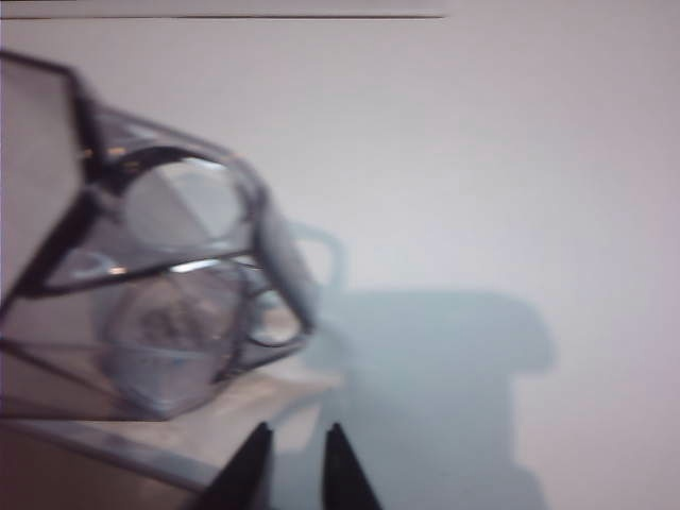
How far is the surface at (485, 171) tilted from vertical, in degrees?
~90°
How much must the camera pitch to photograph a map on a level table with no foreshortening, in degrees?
~27°
